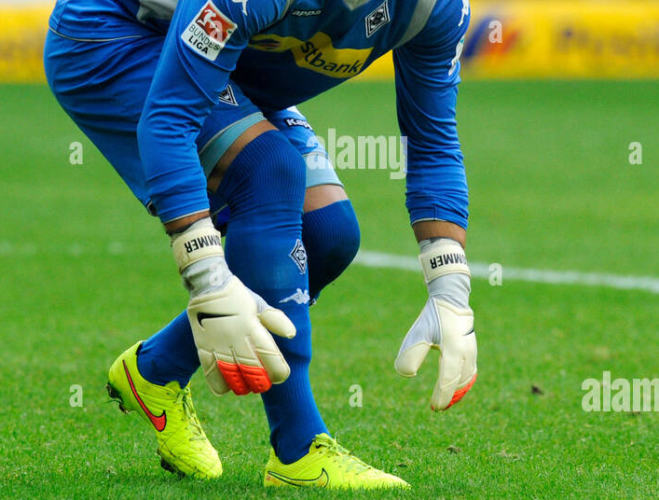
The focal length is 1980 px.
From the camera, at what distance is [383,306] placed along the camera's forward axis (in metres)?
8.71

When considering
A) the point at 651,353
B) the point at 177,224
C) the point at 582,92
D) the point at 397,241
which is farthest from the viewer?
the point at 582,92

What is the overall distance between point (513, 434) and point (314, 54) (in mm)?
1504

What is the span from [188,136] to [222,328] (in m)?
0.50

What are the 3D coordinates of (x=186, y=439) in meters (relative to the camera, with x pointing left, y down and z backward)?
(0.41, 0.54, -5.69)

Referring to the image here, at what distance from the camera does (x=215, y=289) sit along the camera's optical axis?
16.4 feet

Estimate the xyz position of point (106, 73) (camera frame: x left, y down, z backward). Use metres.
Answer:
(0.62, -0.49, -5.49)

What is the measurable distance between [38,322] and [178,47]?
3.49m

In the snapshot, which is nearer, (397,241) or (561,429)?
(561,429)

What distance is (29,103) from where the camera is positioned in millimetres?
20106

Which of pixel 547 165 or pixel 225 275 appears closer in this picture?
pixel 225 275

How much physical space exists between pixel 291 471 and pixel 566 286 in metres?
3.90

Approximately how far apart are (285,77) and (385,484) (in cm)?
116

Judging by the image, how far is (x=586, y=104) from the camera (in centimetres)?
1998

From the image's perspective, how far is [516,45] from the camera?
2379cm

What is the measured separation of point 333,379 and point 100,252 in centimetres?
352

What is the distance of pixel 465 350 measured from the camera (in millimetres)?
5442

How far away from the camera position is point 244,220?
528 cm

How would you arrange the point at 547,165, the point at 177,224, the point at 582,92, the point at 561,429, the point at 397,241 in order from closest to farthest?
1. the point at 177,224
2. the point at 561,429
3. the point at 397,241
4. the point at 547,165
5. the point at 582,92

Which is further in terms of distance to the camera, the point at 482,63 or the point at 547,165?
the point at 482,63

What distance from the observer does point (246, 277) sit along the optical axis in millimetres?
5277

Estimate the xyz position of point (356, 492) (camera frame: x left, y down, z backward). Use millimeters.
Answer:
(-73, 654, -5359)

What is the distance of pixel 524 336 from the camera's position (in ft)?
26.1
